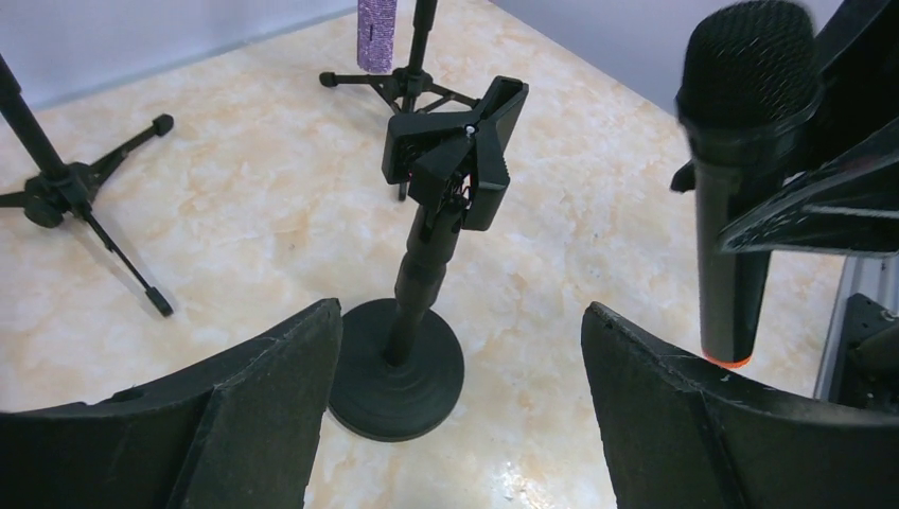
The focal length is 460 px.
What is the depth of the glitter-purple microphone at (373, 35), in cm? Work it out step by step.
Physical span ~ 3.7 cm
Edge pixels: (357, 35), (393, 37)
Apparent span = sqrt((393 - 357)**2 + (37 - 35)**2) = 36 px
Distance from the camera = focal length * physical span / apparent span = 460 * 3.7 / 36 = 47.3 cm
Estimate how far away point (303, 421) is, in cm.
11.5
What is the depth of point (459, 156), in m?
0.173
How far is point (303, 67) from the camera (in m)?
0.543
